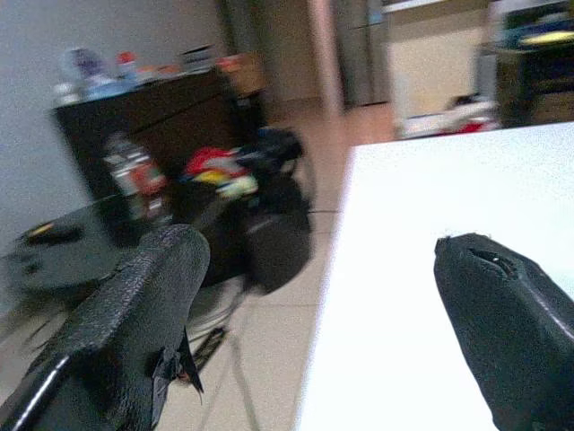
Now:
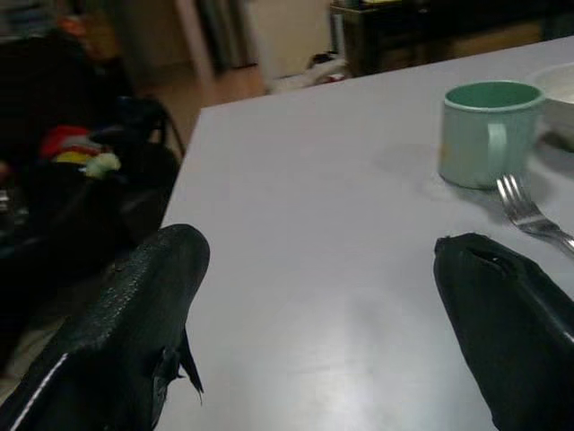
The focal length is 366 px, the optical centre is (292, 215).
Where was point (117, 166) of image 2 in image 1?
[253, 189]
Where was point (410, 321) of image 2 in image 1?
out of view
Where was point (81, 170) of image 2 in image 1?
[218, 188]
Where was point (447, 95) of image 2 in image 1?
out of view
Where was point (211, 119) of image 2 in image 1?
[363, 159]
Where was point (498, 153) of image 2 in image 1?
out of view
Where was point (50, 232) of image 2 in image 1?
hidden
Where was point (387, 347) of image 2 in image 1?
out of view
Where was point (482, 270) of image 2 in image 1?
on the gripper
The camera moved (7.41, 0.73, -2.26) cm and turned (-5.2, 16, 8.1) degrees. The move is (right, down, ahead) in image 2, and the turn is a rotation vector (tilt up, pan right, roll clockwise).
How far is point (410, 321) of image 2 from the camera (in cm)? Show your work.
Same point in image 1: out of view, so can't triangulate
Estimated depth ~ 23.6 cm
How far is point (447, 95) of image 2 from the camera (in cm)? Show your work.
Same point in image 1: out of view, so can't triangulate
Estimated depth ~ 34.4 cm
